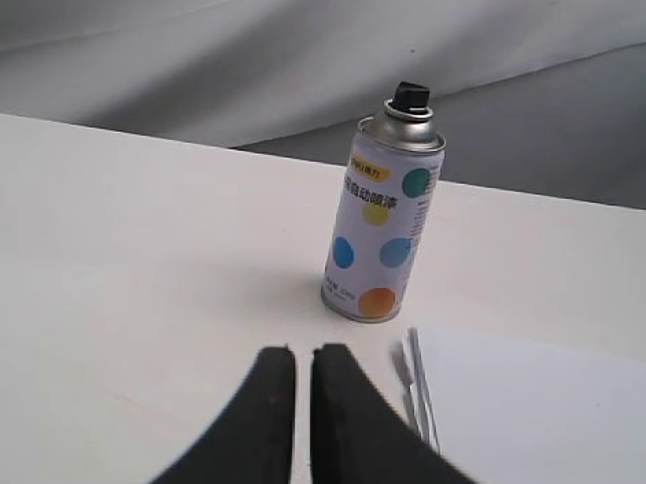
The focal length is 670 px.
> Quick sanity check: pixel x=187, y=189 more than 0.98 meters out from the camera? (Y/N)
N
